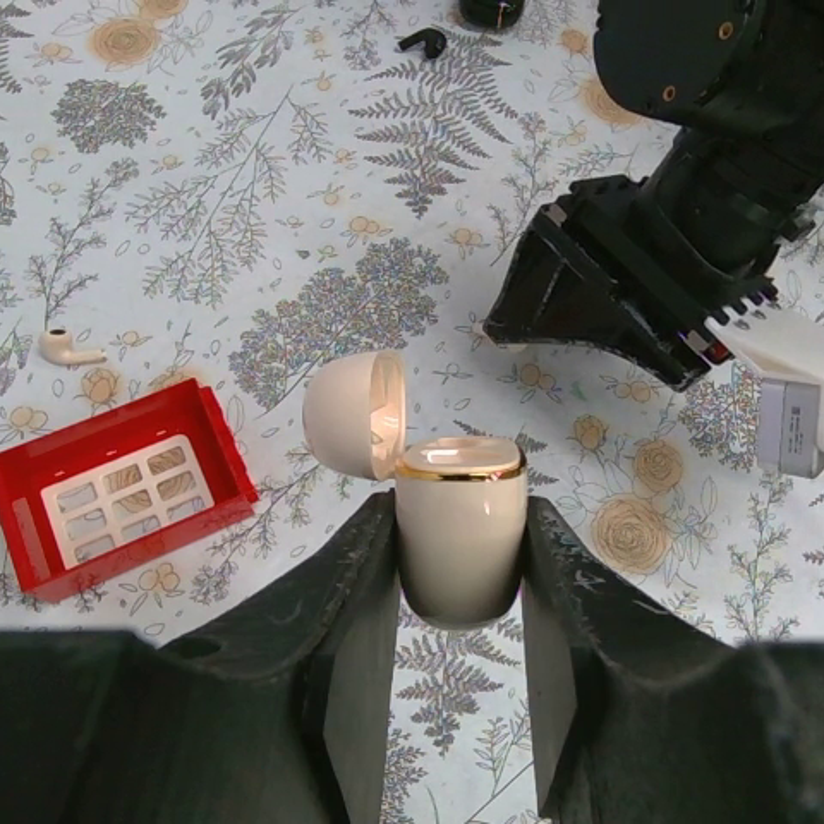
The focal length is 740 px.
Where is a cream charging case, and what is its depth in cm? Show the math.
Pixel: (459, 476)
Opposite edges: (355, 355), (513, 601)
Size in pixels = √((513 − 355)² + (601 − 355)²) = 292 px
Actual size ≈ 4.9 cm
Distance = focal length × actual size / size in pixels = 740 × 4.9 / 292 = 12.4 cm
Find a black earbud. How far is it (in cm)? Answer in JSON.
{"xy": [428, 38], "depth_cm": 47.5}
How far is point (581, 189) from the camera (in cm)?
31.4
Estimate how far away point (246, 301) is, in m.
0.398
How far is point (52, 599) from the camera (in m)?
0.324
